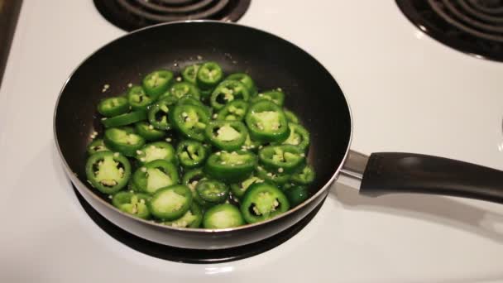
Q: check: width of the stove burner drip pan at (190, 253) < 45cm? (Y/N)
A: Y
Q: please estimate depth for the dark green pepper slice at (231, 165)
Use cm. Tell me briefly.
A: About 59.4cm.
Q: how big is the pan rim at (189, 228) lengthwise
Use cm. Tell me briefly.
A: Around 21.5cm long.
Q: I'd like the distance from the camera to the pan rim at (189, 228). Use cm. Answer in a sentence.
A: I'd estimate 51.1cm.
